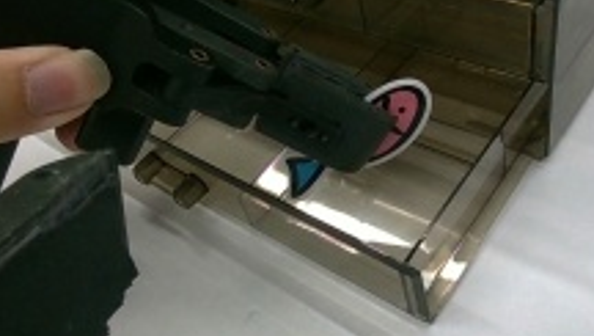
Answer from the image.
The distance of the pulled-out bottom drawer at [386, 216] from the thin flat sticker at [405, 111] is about 4.8 cm.
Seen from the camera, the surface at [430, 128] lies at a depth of 24.7 cm.
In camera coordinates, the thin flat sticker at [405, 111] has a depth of 19.1 cm.
